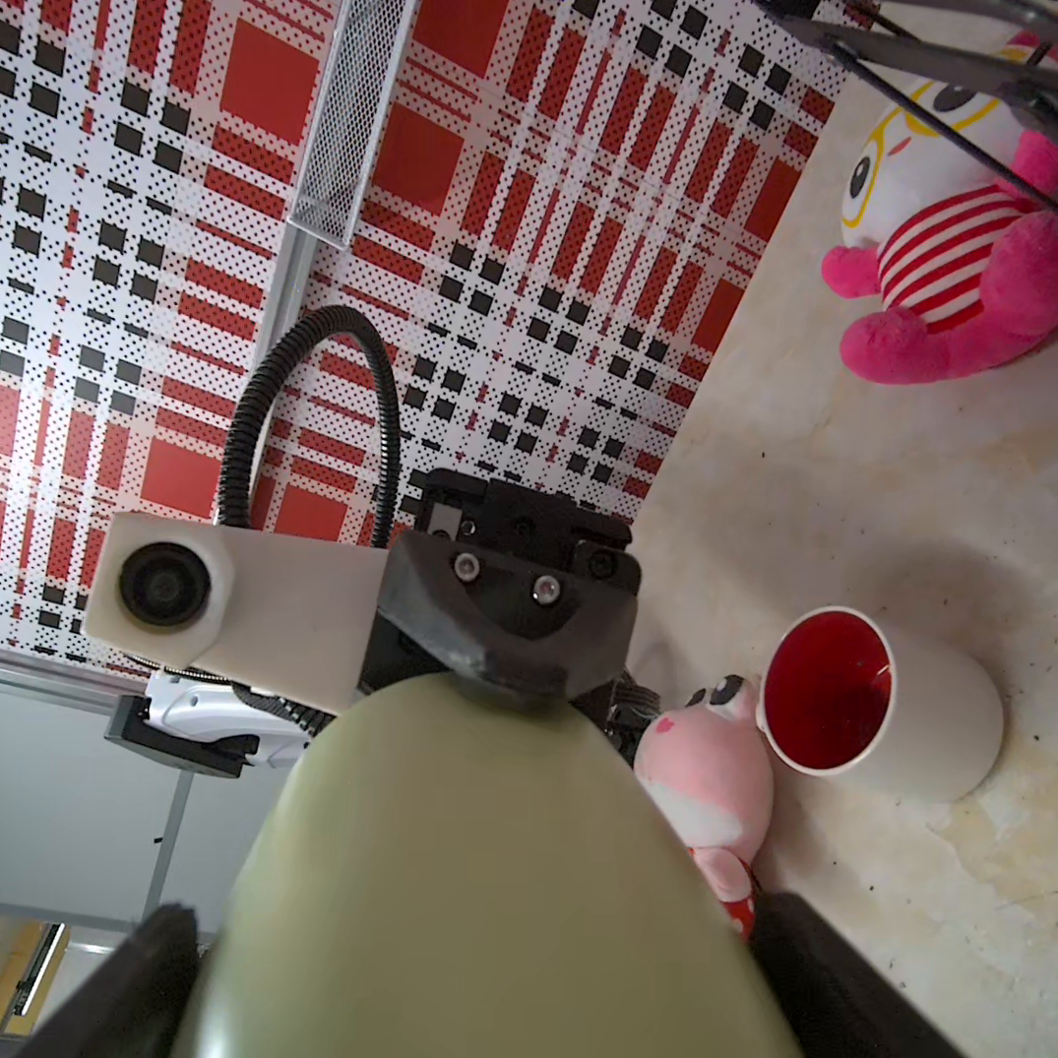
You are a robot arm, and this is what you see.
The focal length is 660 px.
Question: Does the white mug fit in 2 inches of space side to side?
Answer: No

